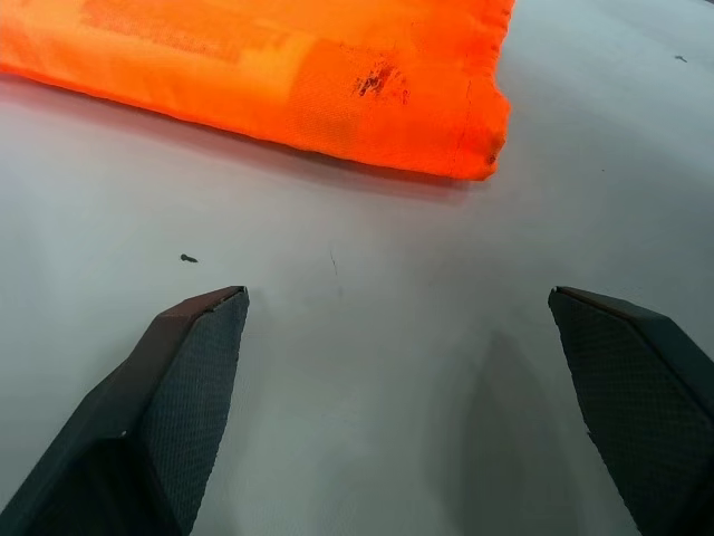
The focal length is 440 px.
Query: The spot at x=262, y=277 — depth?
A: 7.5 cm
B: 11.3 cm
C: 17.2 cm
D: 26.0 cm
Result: B: 11.3 cm
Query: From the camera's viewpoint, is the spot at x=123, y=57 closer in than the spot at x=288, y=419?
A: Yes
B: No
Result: B: No
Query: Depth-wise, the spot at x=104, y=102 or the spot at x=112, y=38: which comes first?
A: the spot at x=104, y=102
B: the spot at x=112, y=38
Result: B: the spot at x=112, y=38
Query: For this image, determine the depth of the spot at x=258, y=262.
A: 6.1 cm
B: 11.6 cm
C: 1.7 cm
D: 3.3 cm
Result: B: 11.6 cm
